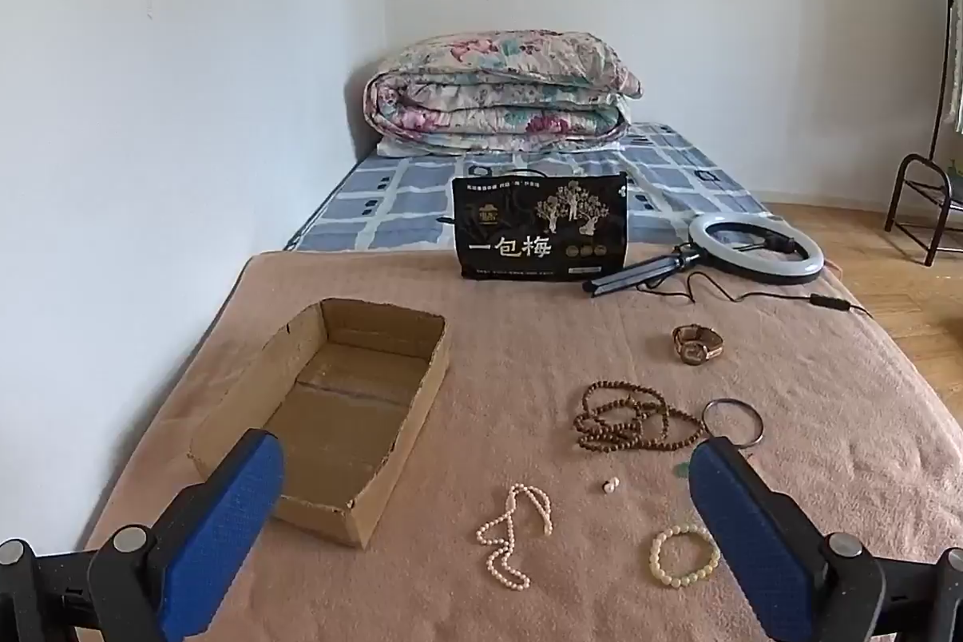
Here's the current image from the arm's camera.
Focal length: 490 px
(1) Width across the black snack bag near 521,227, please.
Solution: 0.145 m.
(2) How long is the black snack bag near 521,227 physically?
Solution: 0.236 m.
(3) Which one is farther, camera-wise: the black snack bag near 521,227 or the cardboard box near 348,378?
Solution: The black snack bag.
